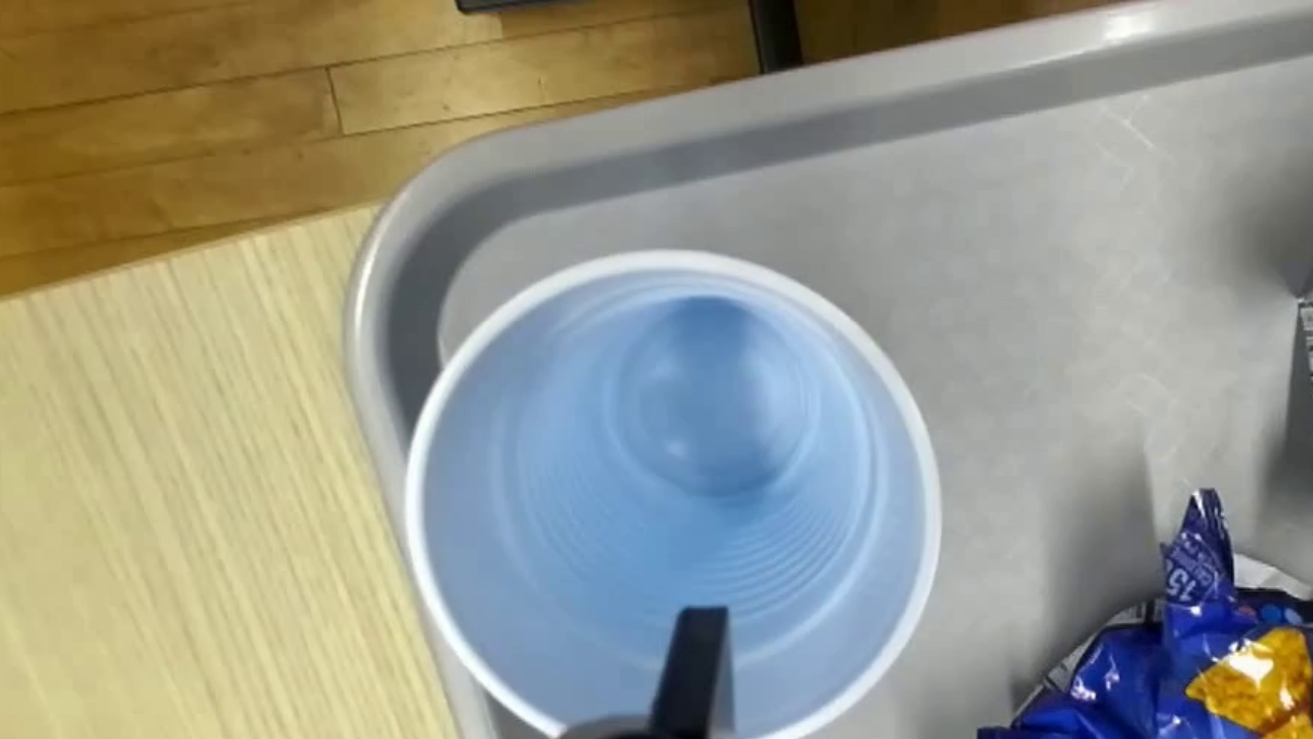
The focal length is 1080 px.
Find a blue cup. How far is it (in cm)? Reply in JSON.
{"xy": [674, 458], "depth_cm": 30.6}
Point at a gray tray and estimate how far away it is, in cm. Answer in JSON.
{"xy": [1065, 191], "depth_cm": 29.3}
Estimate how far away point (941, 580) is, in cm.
31.9
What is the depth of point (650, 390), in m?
0.300
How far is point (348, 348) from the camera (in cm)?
28.0
